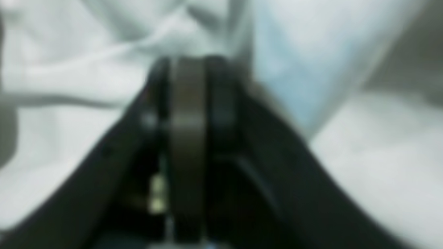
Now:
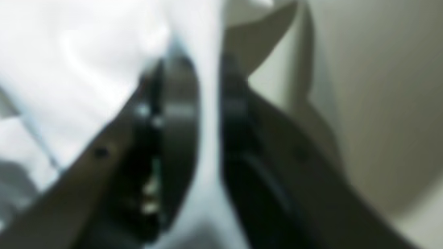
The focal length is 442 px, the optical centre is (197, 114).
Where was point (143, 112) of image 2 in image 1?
on the gripper
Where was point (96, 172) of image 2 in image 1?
on the gripper
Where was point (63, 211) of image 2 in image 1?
on the gripper
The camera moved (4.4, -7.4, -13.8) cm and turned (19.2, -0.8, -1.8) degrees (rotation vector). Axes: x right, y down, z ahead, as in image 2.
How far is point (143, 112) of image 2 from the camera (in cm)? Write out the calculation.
In image 1: it moves with the camera, so can't triangulate
Estimated depth ~ 9.6 cm
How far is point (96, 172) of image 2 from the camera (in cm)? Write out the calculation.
In image 1: it moves with the camera, so can't triangulate
Estimated depth ~ 7.8 cm
